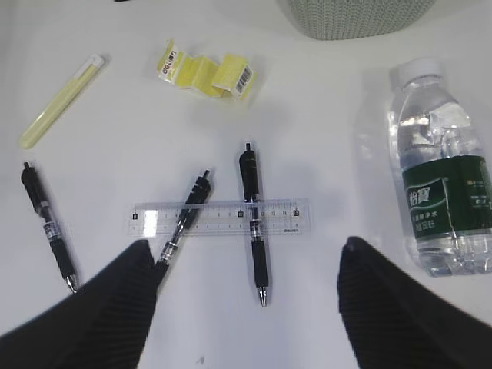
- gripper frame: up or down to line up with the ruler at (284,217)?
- down
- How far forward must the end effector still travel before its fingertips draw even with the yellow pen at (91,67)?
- 32.8 centimeters
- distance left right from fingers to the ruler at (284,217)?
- right 4.0 centimeters
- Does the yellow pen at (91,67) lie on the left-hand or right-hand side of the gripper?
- left
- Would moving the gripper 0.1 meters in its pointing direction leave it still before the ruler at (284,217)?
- yes
